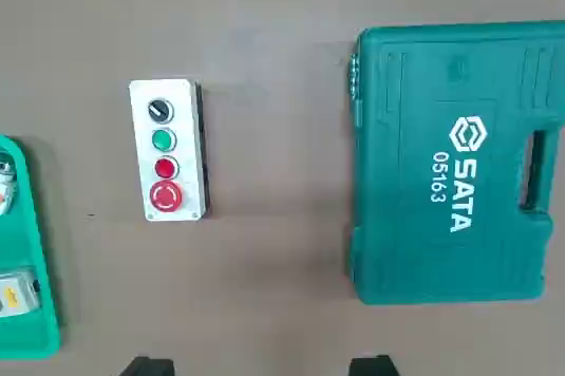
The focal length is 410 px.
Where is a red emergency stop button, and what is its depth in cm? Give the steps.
Pixel: (166, 193)
Edge pixels: (150, 196), (182, 196)
Size in pixels = 182 - 150 = 32 px
Real size ~ 3.8 cm
Distance from the camera = focal length * real size / size in pixels = 410 * 3.8 / 32 = 48.7 cm
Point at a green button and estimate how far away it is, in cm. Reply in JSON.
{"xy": [164, 138], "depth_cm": 48.0}
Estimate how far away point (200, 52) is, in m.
0.522
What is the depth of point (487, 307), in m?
0.632
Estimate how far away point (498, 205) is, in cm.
51.2
